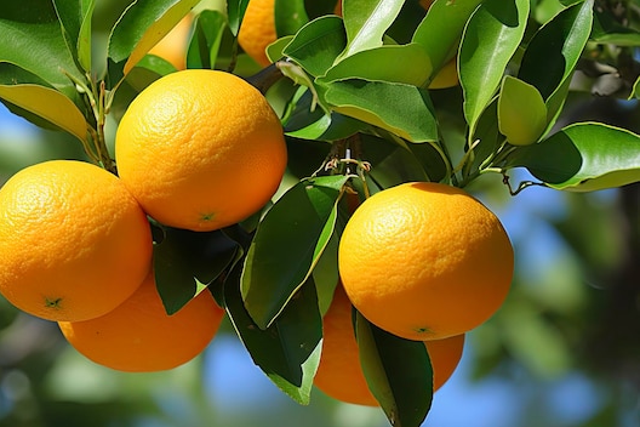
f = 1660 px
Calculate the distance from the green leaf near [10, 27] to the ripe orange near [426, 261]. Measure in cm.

23.0 centimeters

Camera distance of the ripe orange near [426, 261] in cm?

67.8 centimeters

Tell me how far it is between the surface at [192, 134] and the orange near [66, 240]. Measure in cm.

6.9 centimeters

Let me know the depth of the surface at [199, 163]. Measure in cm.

69.1 centimeters

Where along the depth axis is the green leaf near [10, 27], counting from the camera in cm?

77.0 centimeters

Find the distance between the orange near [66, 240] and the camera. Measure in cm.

69.3 centimeters

